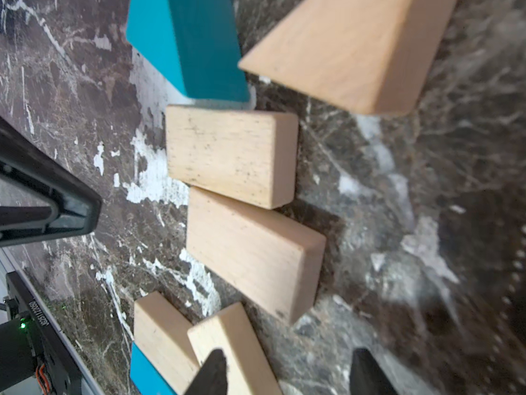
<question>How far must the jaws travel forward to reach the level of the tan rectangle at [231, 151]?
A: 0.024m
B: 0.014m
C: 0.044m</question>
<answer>C</answer>
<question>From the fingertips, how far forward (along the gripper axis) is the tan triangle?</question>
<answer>0.008m</answer>
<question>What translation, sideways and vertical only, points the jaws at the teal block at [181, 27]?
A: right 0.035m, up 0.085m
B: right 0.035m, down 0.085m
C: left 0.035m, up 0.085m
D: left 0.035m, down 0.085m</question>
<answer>C</answer>
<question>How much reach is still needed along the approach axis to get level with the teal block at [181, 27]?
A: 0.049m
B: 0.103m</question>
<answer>A</answer>
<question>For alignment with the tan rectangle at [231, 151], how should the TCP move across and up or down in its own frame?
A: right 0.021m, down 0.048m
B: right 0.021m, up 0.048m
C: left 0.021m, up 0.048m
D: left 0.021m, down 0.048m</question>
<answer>C</answer>
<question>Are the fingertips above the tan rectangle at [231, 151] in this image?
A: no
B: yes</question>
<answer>A</answer>
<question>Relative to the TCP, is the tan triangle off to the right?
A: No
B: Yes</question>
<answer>B</answer>
